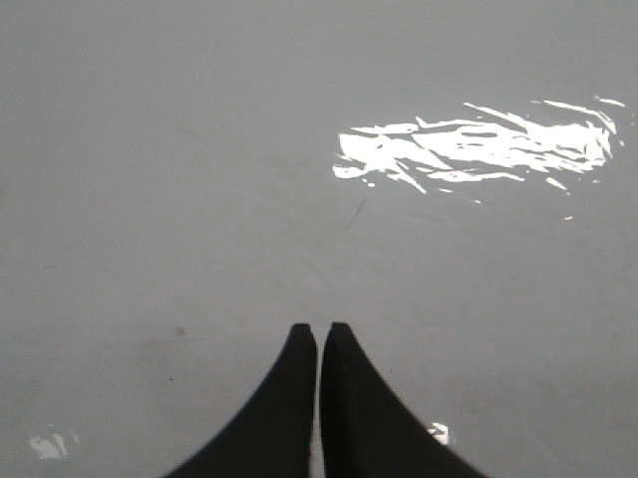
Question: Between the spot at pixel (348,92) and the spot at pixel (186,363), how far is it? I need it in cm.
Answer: 13.3cm

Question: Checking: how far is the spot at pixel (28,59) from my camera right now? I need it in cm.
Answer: 22.2cm

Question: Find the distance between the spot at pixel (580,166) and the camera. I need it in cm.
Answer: 20.9cm

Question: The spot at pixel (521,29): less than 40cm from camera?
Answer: yes

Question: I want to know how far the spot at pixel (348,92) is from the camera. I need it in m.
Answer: 0.223m

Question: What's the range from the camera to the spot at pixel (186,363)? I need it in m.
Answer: 0.175m

